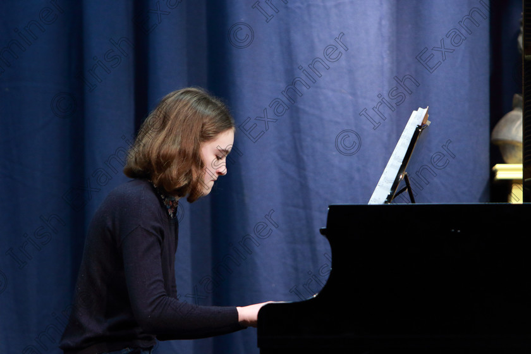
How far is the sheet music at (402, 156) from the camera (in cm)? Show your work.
Edges: (428, 107), (381, 204)
Physical size: about 27.6 cm
Size in pixels = sqrt((428 - 381)^2 + (204 - 107)^2) = 108 px
Focal length: about 3370 px
Depth = focal length * physical size / size in pixels = 3370 * 27.6 / 108 = 861.2 cm
